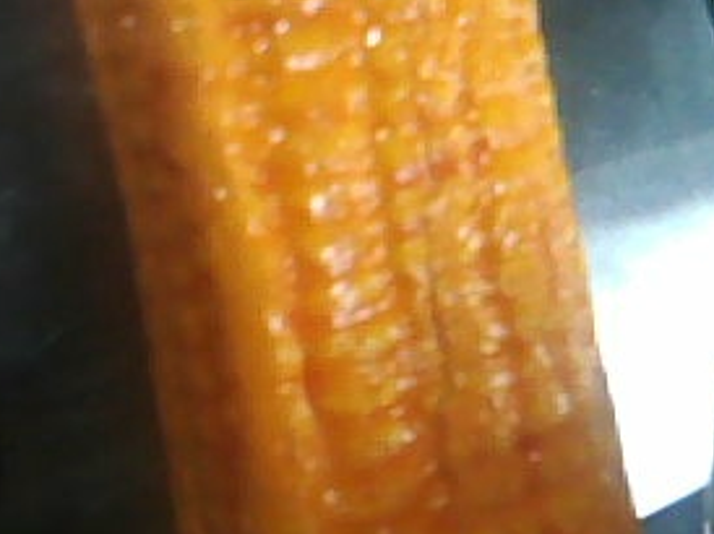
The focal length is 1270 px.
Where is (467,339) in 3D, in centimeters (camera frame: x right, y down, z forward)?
(0.9, 0.6, 10.5)

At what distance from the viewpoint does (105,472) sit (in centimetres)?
13.9

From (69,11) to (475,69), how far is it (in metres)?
0.051

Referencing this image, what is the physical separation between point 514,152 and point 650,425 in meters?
0.064

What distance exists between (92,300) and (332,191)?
0.151 ft

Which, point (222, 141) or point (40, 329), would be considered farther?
point (40, 329)

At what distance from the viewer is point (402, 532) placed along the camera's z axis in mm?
99

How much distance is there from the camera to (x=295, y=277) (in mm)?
101

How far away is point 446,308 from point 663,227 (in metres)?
0.065

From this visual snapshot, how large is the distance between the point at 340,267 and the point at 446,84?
1.8 centimetres

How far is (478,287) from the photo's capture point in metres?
0.106

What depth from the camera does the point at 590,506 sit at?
4.18 inches

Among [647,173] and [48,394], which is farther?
[647,173]

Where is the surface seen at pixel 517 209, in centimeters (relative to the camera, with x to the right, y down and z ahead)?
(1.4, -0.5, 10.8)

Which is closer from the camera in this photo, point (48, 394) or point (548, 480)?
point (548, 480)

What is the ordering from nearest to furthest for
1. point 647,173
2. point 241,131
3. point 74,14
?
point 241,131
point 74,14
point 647,173

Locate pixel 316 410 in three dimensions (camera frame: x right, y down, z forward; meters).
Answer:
(-0.003, 0.011, 0.101)

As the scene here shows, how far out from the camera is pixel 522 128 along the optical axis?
0.110 metres

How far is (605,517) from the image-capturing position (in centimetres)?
10.7

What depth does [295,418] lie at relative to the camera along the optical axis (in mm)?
101

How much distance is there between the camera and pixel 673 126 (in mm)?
161

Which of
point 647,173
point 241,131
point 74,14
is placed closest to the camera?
point 241,131

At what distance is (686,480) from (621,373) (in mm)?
16
